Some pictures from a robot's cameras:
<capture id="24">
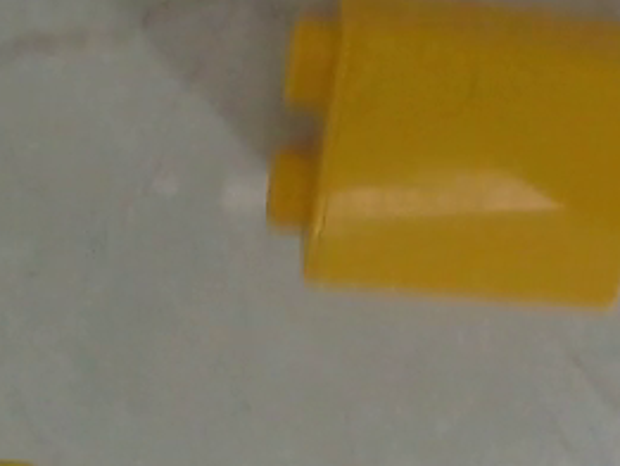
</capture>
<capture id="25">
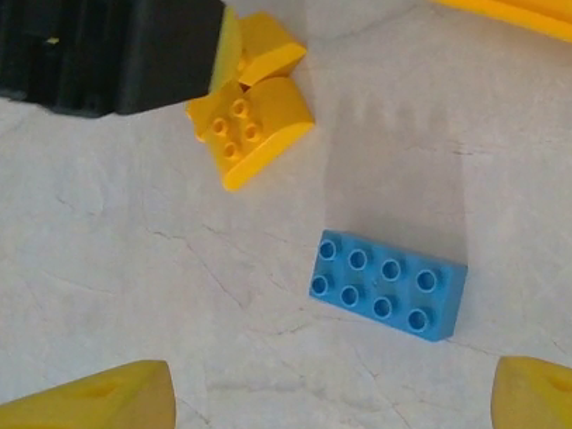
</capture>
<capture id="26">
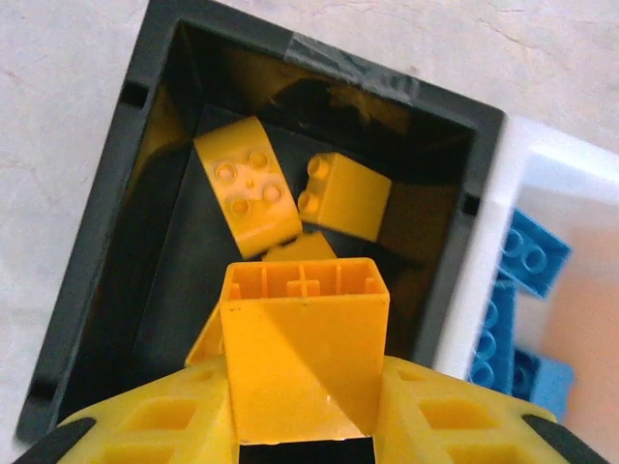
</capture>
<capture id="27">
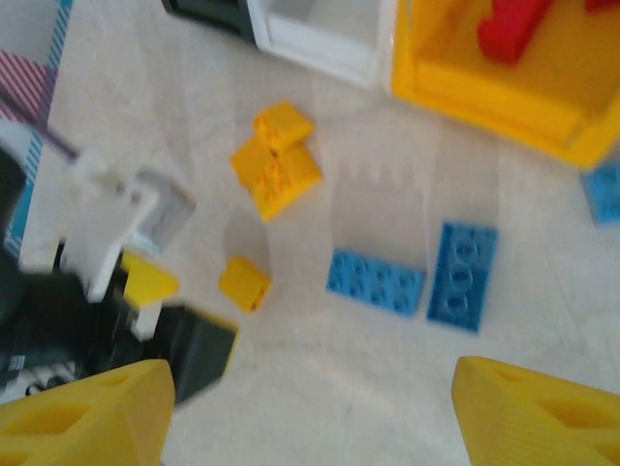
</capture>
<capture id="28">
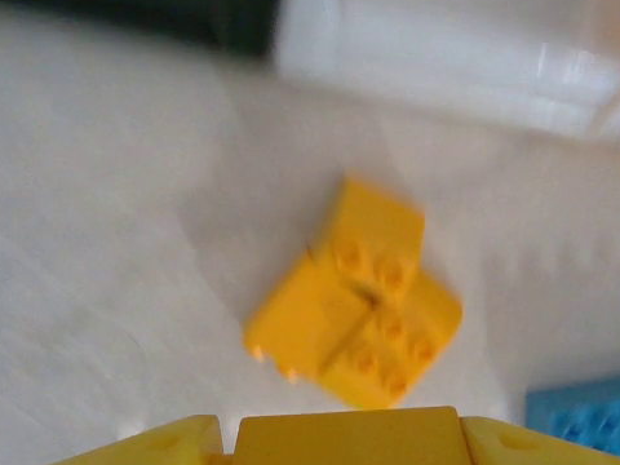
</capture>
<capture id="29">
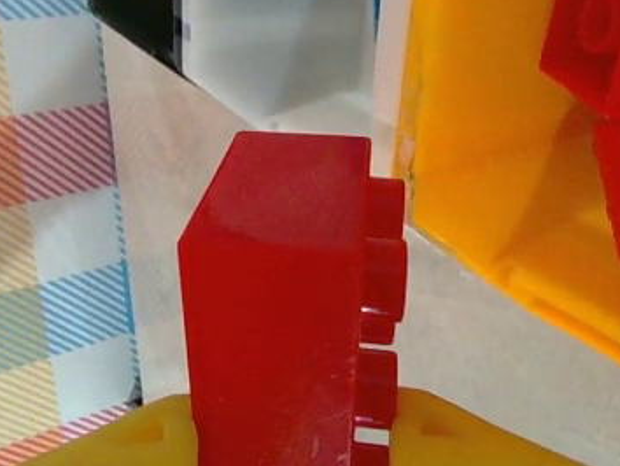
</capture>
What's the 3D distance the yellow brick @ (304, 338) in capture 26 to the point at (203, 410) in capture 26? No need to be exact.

22 mm

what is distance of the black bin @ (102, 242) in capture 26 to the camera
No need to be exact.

About 109 mm from the camera.

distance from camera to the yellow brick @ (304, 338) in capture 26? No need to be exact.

Somewhere near 73 mm.

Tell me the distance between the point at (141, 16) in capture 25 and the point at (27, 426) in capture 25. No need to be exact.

Around 149 mm.

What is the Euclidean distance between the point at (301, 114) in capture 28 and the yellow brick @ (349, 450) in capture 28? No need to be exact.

About 132 mm apart.

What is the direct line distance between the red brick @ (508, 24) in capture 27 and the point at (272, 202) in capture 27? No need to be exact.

It's about 189 mm.

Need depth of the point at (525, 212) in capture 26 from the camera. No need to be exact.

About 206 mm from the camera.

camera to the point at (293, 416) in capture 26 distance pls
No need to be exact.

Its depth is about 79 mm.

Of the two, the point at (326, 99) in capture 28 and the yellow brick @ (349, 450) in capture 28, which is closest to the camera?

The closer one is the yellow brick @ (349, 450) in capture 28.

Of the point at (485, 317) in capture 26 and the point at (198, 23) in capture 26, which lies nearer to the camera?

That would be the point at (198, 23) in capture 26.

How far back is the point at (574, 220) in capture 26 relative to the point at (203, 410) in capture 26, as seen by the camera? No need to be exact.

by 128 mm

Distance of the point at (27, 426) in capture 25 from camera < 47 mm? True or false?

false

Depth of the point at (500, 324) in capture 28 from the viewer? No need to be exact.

The depth is 209 mm.

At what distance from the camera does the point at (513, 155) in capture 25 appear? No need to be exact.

Roughly 222 mm from the viewpoint.

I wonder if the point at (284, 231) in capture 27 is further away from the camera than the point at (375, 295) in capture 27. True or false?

true

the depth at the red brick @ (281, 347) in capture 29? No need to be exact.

Somewhere near 76 mm.

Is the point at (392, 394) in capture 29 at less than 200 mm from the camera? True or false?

true

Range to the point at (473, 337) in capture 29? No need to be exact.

It's 277 mm away.

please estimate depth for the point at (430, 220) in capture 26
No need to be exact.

Close to 141 mm.

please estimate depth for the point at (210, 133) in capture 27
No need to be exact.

Looks like 360 mm.

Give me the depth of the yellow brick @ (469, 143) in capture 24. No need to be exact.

I'd estimate 99 mm.

